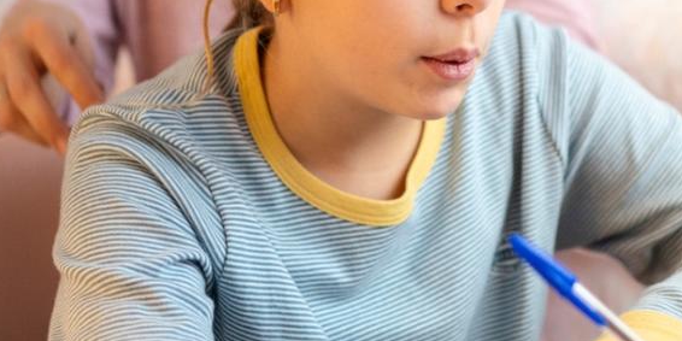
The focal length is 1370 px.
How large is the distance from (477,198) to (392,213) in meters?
0.08

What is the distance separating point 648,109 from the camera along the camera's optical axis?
90 centimetres

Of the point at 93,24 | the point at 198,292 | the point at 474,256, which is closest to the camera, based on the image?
the point at 198,292

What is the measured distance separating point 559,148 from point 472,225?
0.08m

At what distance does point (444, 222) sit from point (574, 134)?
0.38 ft

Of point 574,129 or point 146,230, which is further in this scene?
point 574,129

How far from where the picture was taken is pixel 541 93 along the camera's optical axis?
0.89 metres

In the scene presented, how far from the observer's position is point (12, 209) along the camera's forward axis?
0.96 metres

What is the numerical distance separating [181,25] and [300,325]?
1.56 feet

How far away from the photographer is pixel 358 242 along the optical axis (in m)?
0.81

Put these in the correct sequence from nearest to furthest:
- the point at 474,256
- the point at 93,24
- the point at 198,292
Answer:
the point at 198,292
the point at 474,256
the point at 93,24

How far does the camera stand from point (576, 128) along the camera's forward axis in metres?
0.90

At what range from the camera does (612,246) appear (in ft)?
3.08

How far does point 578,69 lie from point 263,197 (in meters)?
0.25

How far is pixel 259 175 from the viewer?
777mm

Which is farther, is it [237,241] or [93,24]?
[93,24]

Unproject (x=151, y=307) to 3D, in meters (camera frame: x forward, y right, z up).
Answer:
(0.66, -0.09, -0.07)

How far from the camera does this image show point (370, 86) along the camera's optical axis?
73cm

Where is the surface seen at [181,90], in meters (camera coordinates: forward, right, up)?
(0.79, -0.09, 0.05)

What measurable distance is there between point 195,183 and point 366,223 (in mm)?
111

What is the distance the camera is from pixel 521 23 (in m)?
0.92

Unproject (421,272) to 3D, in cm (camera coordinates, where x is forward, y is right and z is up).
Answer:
(85, 5, -6)

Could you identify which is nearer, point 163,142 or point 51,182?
point 163,142
